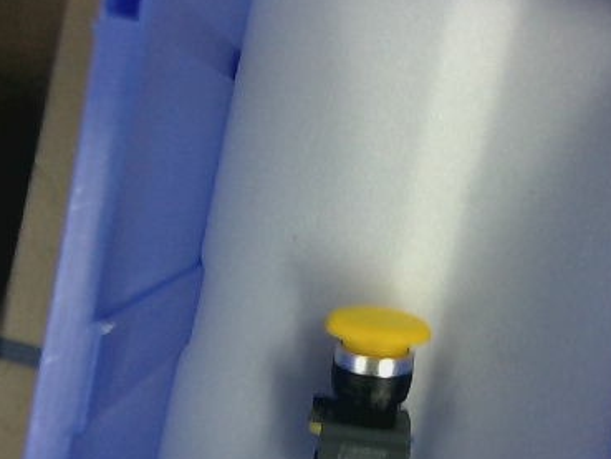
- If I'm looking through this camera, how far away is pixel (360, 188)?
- Around 0.295 meters.
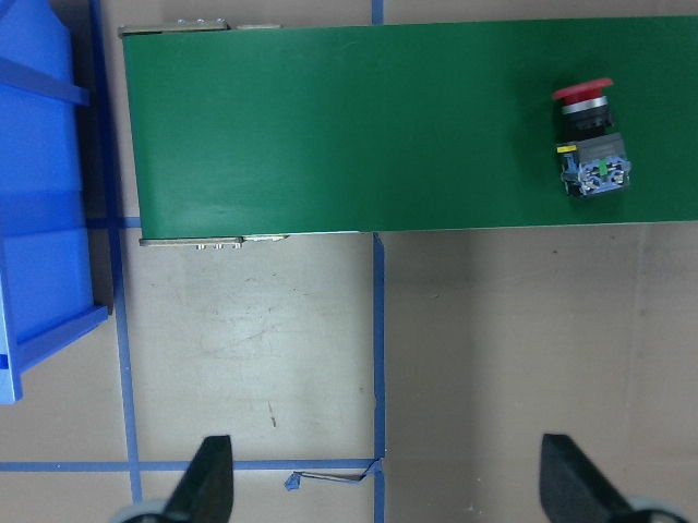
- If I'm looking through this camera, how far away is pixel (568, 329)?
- Around 0.472 meters.
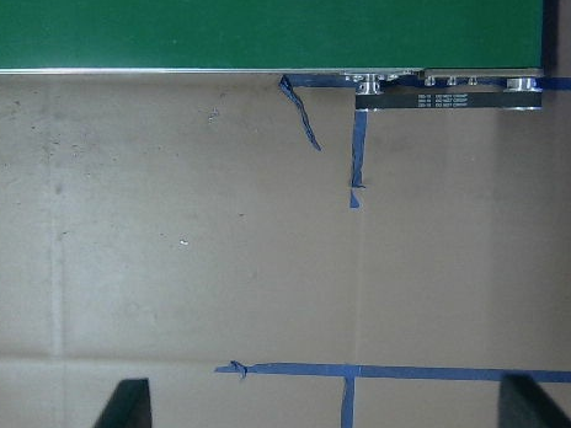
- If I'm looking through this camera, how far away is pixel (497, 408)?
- Around 0.489 meters.
